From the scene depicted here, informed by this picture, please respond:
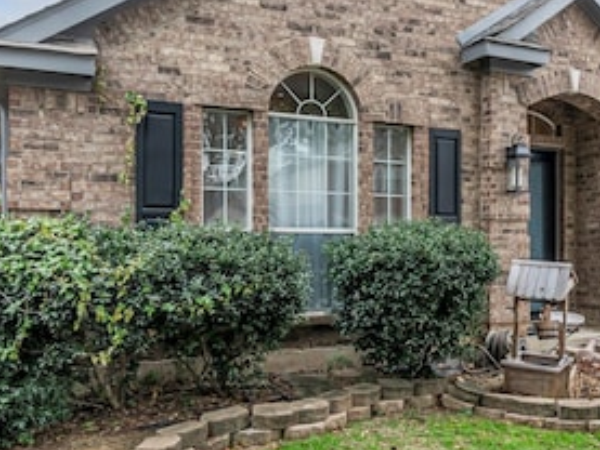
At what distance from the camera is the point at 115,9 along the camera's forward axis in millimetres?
6223

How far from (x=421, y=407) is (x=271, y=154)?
2.92 metres

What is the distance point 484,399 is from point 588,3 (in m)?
5.05

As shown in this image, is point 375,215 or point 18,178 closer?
point 18,178

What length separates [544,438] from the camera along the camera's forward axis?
4.91 meters

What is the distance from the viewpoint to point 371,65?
7.06 m

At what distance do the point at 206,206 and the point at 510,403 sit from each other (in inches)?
134

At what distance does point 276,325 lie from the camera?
216 inches

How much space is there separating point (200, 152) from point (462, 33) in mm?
3376

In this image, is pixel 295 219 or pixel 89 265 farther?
pixel 295 219

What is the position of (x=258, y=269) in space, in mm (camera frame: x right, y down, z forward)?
(-286, 338, 5234)

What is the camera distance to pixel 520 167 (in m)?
7.27

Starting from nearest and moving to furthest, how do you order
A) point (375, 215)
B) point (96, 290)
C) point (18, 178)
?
point (96, 290) < point (18, 178) < point (375, 215)

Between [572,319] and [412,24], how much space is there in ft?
12.1

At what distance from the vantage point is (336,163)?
7084 millimetres

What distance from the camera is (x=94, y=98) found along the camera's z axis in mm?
6239

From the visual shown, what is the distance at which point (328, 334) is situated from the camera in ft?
23.0

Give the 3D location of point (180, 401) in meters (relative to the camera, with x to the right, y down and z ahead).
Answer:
(-0.94, 1.45, 5.69)

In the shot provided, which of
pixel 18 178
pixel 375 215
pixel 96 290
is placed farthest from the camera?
pixel 375 215

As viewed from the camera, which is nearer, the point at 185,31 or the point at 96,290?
the point at 96,290

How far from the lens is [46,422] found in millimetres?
4801

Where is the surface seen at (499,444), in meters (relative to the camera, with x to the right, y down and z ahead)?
(1.50, 1.64, 4.78)

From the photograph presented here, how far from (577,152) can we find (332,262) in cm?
462
